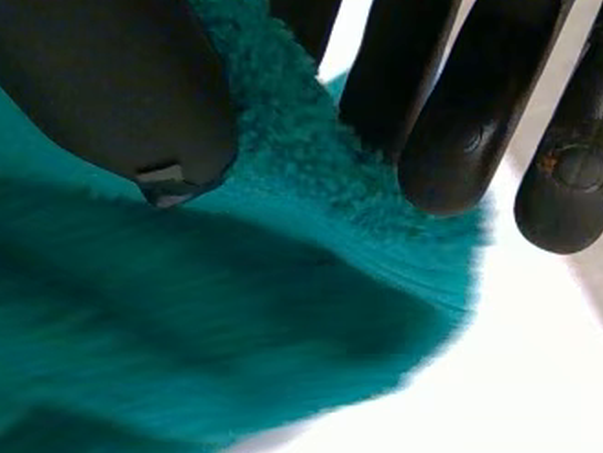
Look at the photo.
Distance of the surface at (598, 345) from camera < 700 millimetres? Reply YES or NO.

YES

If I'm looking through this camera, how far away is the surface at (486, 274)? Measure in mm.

427 millimetres

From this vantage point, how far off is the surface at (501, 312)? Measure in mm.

417 millimetres

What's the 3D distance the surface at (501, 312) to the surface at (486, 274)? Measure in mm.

25 millimetres

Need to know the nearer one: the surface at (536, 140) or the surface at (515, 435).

The surface at (515, 435)

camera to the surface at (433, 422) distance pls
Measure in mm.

305 millimetres

